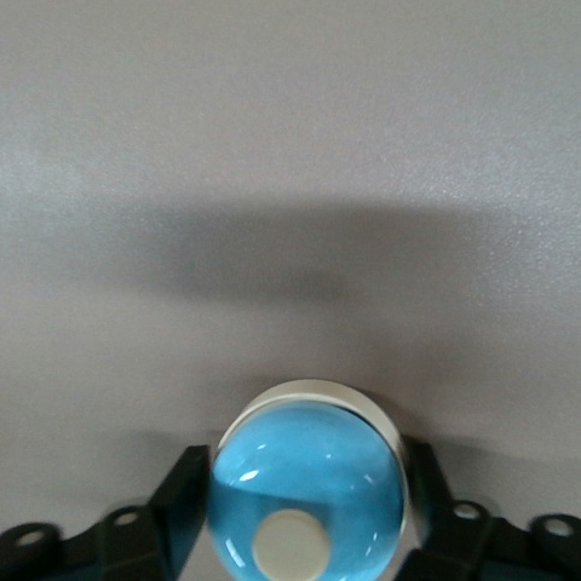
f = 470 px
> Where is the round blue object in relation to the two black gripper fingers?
Between the two fingers
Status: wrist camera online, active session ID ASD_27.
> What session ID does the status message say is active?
The active session ID is ASD_27.
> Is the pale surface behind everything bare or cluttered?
The pale surface is mostly bare, with just one round object on it and some shadows.
> what in-plane offset gets the end effector aligned with the spot near 314,448 in the wrist cam view
Give it in inches.
0 to the right, 1 up
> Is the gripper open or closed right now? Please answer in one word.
Open
